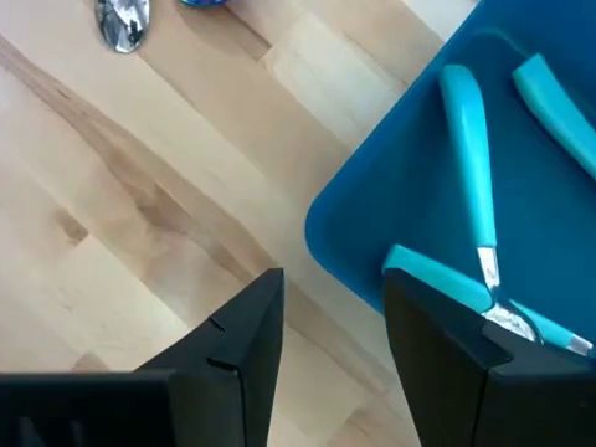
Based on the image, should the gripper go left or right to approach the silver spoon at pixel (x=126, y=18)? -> left
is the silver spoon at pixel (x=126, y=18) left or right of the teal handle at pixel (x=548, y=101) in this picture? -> left
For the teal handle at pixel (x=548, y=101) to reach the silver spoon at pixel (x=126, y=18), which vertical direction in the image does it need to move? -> up
